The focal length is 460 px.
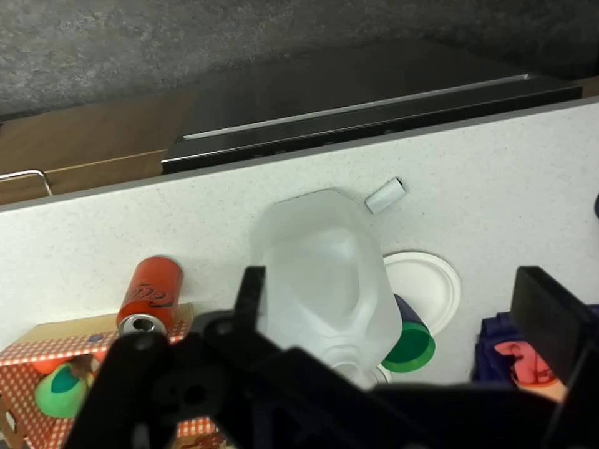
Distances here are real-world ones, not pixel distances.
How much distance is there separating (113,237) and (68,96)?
0.886 metres

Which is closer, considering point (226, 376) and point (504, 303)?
point (226, 376)

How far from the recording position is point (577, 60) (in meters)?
1.368

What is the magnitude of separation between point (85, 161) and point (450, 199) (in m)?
0.578

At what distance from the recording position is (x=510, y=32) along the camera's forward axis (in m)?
1.316

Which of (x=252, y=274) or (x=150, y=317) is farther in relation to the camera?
(x=150, y=317)

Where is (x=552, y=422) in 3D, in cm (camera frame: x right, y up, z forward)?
(4.2, -3.3, 7.6)

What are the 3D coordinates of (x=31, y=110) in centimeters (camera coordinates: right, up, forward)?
(-77.9, 33.1, 132.7)

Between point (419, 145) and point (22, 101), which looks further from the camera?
point (22, 101)

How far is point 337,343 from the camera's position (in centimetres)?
43.2

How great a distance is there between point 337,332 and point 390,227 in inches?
9.92

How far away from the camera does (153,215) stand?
620mm

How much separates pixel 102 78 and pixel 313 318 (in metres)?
1.145

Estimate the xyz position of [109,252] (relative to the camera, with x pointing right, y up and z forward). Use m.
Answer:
(-0.266, -0.039, 0.640)

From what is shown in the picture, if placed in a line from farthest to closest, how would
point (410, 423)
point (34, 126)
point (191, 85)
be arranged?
point (191, 85) → point (34, 126) → point (410, 423)

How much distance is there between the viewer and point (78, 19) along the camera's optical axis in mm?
1222

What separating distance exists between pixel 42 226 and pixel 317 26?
0.944 m

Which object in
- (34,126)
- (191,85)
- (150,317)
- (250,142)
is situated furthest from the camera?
(191,85)

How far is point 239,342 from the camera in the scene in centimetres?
10.9

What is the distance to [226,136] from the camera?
68.5 centimetres

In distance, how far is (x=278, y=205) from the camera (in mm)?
619

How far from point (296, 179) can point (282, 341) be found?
0.757ft

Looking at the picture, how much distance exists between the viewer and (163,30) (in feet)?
4.095
